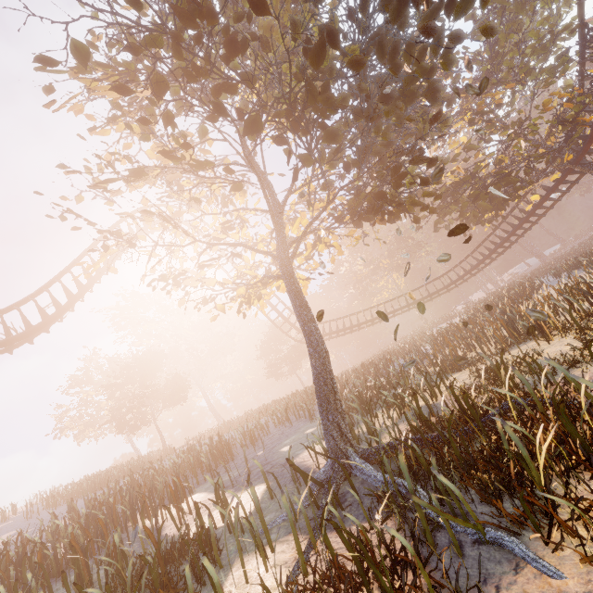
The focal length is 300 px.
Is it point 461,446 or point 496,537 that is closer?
point 496,537

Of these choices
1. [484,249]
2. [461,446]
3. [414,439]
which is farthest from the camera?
[484,249]

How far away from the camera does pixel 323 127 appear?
233 inches

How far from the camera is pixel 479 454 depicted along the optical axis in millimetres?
4289

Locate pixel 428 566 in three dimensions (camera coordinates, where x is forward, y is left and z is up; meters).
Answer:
(3.16, -1.41, -2.88)

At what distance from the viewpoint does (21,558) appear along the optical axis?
7.89 metres

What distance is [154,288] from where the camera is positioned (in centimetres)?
877

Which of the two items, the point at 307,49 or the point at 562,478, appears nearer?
the point at 562,478

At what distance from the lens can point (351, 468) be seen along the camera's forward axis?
5.90m

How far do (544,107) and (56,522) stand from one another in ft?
91.5

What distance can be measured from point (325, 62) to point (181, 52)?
276cm

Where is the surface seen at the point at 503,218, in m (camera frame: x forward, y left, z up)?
(20.00, -13.97, 5.28)

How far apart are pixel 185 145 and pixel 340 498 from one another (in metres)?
7.43

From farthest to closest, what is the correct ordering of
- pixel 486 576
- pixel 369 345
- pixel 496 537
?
1. pixel 369 345
2. pixel 496 537
3. pixel 486 576

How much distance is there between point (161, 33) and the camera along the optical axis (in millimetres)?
5188

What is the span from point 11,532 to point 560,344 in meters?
30.5

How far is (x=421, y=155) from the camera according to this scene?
8.01 metres

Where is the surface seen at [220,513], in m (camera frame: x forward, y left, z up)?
(6.85, 1.77, -5.02)

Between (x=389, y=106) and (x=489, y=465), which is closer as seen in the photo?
(x=489, y=465)

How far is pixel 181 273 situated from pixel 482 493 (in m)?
8.85

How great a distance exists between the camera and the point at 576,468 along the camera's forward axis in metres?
3.42

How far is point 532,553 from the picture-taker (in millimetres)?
2639

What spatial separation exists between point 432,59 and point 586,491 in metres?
7.50
